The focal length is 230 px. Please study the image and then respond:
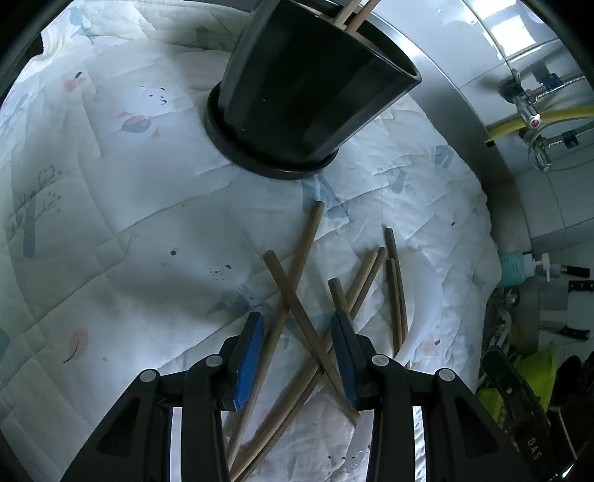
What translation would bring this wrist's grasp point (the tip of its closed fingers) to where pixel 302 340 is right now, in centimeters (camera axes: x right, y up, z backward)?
(0.3, -1.8, -0.9)

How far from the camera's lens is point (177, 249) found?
0.116 metres

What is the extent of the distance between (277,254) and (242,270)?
26mm

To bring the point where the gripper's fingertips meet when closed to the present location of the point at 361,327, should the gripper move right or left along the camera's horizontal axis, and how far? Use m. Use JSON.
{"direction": "right", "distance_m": 0.049}

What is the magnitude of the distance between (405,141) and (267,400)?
325mm

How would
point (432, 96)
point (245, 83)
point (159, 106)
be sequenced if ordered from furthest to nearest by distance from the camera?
point (432, 96), point (159, 106), point (245, 83)

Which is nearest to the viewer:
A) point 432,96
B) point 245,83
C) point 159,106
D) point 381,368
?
point 381,368

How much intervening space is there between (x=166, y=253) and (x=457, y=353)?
0.335 metres

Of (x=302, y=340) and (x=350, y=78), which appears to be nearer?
(x=350, y=78)

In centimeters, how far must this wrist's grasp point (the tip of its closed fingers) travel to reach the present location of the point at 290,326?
1.2

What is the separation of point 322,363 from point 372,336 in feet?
0.173

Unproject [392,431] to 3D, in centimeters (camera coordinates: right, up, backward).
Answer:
(2.7, -4.9, -4.7)

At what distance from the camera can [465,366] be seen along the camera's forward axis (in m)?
0.246

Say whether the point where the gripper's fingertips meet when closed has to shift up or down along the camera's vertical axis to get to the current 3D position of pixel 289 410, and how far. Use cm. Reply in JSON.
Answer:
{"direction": "down", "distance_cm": 6.2}

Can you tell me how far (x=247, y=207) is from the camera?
0.462ft

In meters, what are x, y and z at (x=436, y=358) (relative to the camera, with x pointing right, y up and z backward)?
(0.156, -0.113, -0.205)

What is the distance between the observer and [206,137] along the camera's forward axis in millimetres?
135

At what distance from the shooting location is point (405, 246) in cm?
21.2

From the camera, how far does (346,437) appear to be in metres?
0.137

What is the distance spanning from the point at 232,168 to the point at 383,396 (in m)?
0.151

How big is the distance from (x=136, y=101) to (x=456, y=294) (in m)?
0.402

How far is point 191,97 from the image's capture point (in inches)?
5.24

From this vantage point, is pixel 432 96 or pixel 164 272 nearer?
pixel 164 272

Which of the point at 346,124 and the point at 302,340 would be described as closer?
the point at 346,124

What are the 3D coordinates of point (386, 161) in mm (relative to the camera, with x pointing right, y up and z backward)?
(99, 107, -227)

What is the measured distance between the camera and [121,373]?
0.085 meters

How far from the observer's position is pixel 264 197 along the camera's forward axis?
14.8 cm
